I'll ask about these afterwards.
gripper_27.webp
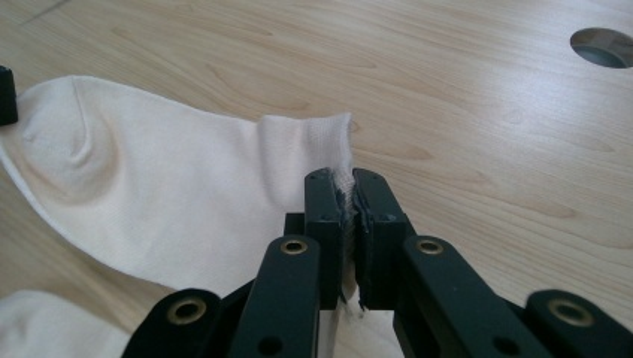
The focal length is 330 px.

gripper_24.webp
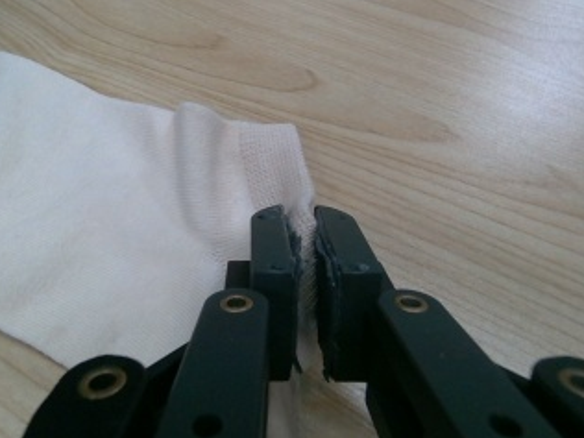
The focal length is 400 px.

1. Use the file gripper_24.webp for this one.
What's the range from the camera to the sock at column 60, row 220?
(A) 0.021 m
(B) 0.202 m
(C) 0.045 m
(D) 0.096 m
D
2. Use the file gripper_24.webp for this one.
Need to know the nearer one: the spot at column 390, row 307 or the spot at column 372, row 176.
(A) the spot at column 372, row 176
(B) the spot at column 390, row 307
B
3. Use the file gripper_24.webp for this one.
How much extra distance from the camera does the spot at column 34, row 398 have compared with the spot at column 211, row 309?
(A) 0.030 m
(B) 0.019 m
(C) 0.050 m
A
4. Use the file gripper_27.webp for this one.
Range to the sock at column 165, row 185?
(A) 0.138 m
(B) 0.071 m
A
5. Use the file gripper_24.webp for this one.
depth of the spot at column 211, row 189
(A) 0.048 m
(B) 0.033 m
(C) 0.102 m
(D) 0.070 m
C
